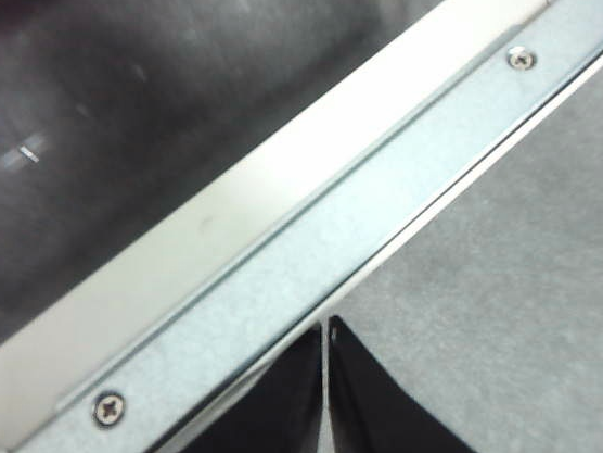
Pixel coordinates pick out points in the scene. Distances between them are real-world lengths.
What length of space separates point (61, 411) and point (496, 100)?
12.0 centimetres

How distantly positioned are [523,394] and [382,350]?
0.06m

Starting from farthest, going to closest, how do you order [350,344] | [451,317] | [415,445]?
[451,317] → [350,344] → [415,445]

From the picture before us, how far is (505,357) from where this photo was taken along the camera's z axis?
8.02 inches

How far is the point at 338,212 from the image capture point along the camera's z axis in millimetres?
114

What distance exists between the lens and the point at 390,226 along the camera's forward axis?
4.39 inches

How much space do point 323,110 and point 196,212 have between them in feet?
0.14

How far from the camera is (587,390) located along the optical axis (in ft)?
0.68

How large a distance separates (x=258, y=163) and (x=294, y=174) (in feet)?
0.04

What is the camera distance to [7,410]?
0.11 m

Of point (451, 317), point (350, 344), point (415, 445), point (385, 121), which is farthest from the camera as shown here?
point (451, 317)

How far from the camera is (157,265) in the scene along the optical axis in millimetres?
121

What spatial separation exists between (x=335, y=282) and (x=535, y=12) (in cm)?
9.2

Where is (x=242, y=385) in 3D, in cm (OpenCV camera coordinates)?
(-1.2, 3.3, 10.5)

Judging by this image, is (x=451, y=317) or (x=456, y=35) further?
(x=451, y=317)

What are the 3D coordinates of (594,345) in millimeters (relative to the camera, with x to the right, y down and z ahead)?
(126, 51, 209)

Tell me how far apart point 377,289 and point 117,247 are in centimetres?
11.1

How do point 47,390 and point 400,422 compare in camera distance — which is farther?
point 47,390

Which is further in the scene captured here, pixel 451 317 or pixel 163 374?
pixel 451 317

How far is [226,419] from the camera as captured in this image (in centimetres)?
7.8

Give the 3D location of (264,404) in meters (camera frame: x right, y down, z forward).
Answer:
(-0.006, 0.029, 0.082)

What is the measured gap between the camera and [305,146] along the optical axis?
0.13m

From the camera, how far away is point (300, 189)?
12.2 centimetres
